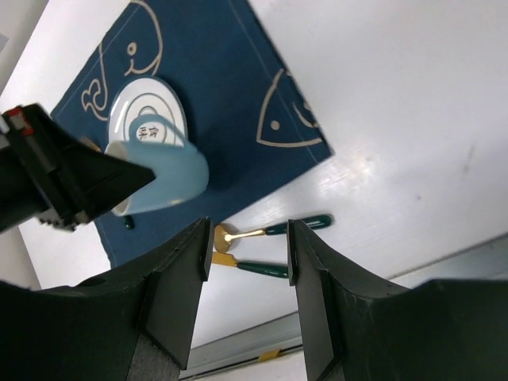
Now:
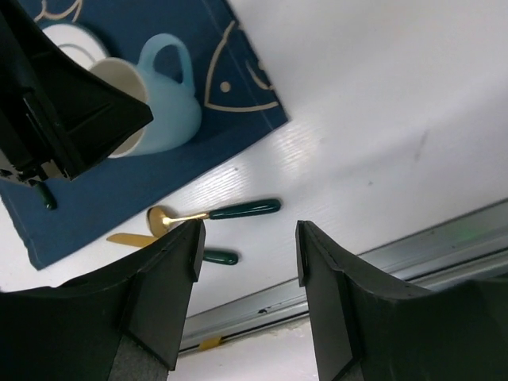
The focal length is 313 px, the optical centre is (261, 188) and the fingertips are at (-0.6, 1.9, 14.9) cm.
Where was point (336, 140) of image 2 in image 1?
[382, 158]
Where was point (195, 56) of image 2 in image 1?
[249, 100]
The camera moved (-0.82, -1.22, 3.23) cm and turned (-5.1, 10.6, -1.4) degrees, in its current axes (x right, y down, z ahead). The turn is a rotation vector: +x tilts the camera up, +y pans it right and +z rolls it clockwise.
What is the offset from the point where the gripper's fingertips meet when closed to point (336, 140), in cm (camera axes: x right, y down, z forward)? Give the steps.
In image 1: (382, 158)
Lens distortion: small
Without the rotation = (382, 158) rotated by (5.1, -10.6, 1.4) degrees = (321, 134)
Parallax in x = 321 - 336 = -15 px
Pixels from centre = 321 - 261 = 60 px
Depth = (focal length × move right - pixels from centre × move ahead) / parallax = (313 × (-0.82) - 60 × 3.23) / (-15) = (-256.66 - 193.8) / (-15) = -450.46 / (-15) = 30.0 cm
Right of the camera = (x - centre x) × depth / focal length = (336 - 261) × 30.0 / 313 = 7.2 cm
Down from the camera = (y - centre y) × depth / focal length = (140 - 188) × 30.0 / 313 = -4.6 cm
Offset = (right, down, depth) - fingertips = (7.2, -4.6, 30.0) - (-0.6, 1.9, 14.9) = (7.8, -6.5, 15.1) cm
Is that point where the fingertips would close? no
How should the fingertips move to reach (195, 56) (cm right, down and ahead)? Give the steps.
In image 1: (249, 100)
Lens distortion: small
Without the rotation = (249, 100) rotated by (5.1, -10.6, 1.4) degrees = (191, 65)
Parallax in y = 65 - 56 = 9 px, too small to triangulate
Estimated depth ≈ 33.8 cm
Right of the camera = (x - centre x) × depth / focal length = (195 - 261) × 33.8 / 313 = -7.1 cm
Down from the camera = (y - centre y) × depth / focal length = (56 - 188) × 33.8 / 313 = -14.3 cm
Offset = (right, down, depth) - fingertips = (-7.1, -14.3, 33.8) - (-0.6, 1.9, 14.9) = (-6.5, -16.2, 18.9) cm
Is that point where the fingertips would close? no
